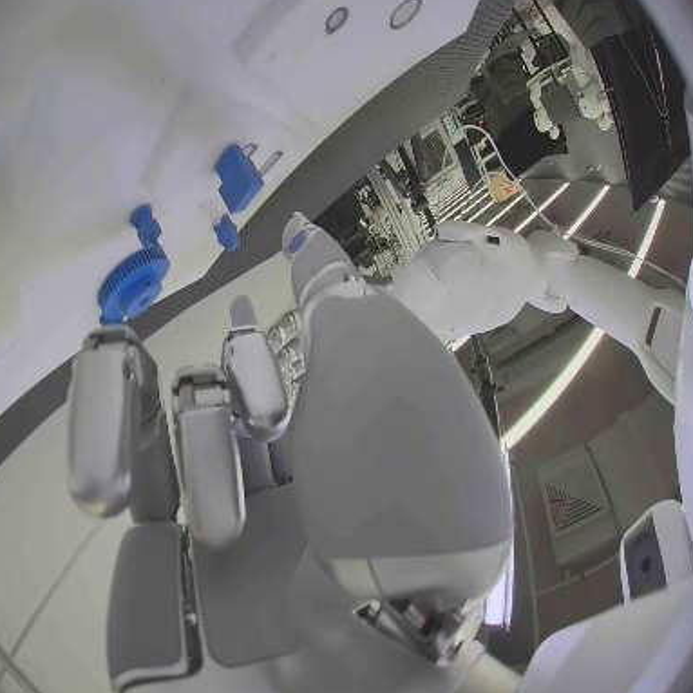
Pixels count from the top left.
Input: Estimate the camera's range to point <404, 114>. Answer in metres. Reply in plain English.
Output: Along the camera's viewing axis, point <404, 114> is 0.309 metres out.
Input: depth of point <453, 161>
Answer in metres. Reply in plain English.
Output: Point <453, 161> is at a depth of 2.327 metres.
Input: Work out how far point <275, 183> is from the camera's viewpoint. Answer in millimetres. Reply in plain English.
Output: The estimated depth of point <275, 183> from the camera is 223 millimetres.
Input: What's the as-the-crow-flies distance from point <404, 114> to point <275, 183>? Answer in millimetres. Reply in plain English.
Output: The 3D distance between point <404, 114> and point <275, 183> comes to 238 millimetres.
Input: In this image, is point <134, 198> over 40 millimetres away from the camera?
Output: yes
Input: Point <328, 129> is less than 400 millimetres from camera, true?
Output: yes
